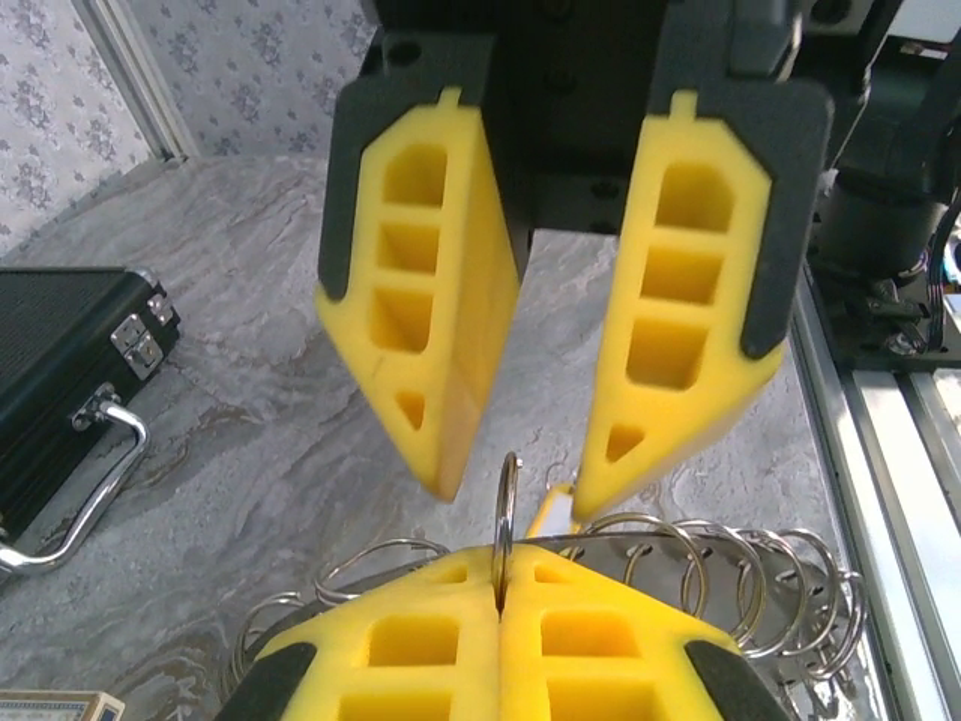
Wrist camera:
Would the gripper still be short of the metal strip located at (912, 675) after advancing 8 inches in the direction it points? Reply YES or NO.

NO

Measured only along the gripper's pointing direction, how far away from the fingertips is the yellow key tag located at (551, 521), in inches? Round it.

6 inches

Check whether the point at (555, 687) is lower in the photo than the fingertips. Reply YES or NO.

YES

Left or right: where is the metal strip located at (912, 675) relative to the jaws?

right

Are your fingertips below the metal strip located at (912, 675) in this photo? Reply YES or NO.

NO

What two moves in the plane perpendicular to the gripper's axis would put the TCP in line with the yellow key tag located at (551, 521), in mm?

right 28 millimeters and down 126 millimeters

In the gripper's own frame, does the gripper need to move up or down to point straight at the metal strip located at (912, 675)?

down

